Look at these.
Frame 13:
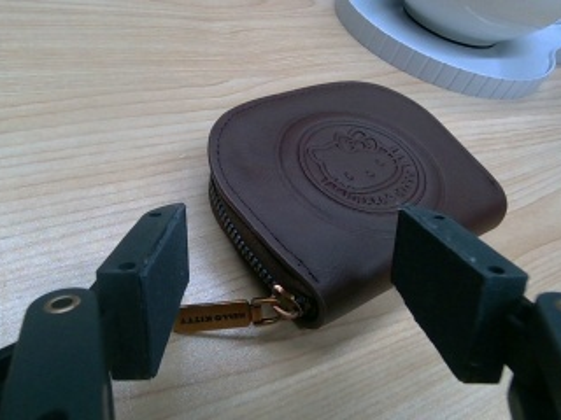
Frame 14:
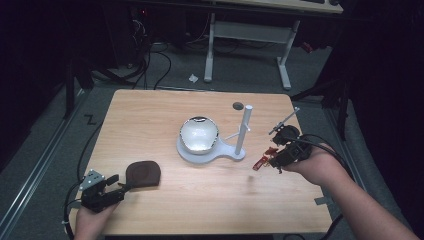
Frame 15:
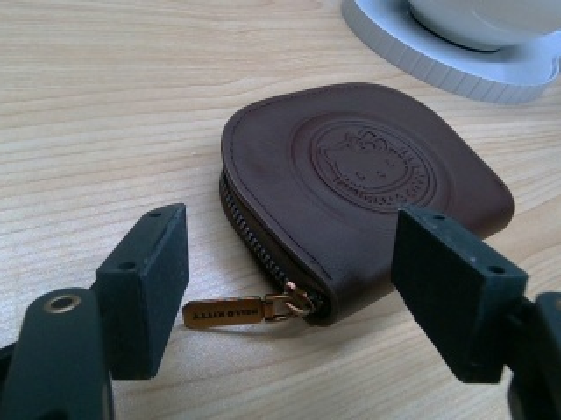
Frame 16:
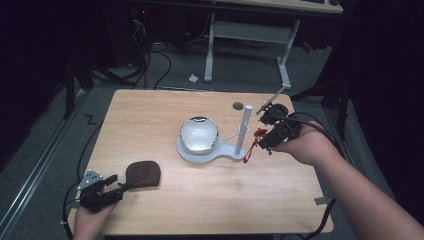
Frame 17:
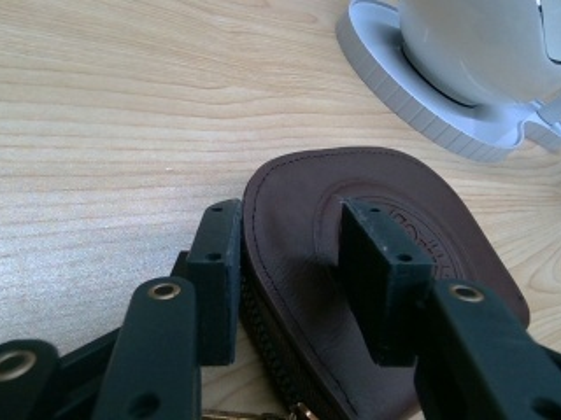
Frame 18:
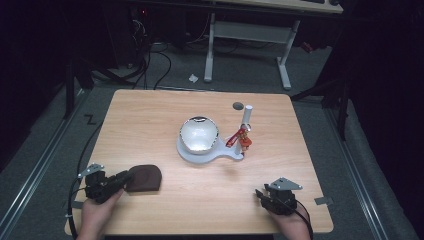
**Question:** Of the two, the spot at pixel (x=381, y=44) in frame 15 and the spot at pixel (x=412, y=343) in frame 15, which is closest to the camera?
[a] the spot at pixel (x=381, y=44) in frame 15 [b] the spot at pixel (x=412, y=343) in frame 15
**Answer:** b

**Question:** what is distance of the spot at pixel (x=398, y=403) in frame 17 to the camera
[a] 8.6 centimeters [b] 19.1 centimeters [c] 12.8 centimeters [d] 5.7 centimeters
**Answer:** a

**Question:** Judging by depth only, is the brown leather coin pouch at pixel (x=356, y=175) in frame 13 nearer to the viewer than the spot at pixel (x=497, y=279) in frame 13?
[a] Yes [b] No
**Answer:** b

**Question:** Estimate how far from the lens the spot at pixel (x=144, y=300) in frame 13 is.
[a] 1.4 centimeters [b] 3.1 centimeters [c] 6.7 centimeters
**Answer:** c

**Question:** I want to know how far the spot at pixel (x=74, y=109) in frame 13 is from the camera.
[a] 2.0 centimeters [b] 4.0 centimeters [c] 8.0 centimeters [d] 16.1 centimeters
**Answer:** d

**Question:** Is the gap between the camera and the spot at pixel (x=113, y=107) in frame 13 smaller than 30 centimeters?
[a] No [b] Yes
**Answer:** b

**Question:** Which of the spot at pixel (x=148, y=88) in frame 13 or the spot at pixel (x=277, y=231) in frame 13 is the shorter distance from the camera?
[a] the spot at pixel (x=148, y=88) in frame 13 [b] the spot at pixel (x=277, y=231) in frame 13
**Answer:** b

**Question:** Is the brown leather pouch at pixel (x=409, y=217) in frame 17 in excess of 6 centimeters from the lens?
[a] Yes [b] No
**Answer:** a

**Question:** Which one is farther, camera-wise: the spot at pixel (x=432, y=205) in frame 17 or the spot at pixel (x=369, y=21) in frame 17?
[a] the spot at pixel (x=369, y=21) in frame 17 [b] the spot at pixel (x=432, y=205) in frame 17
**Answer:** a

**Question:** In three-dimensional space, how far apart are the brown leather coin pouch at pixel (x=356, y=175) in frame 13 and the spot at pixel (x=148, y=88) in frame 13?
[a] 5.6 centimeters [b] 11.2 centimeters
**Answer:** b

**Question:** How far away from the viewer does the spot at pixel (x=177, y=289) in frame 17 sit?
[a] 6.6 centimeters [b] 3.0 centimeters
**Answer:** a

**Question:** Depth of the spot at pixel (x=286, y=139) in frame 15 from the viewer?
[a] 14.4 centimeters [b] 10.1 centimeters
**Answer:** a

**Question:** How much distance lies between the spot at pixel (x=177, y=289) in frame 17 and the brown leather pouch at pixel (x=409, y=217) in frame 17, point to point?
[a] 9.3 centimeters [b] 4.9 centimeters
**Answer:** a

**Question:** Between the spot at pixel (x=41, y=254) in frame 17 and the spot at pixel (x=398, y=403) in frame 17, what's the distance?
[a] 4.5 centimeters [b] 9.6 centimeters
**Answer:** b

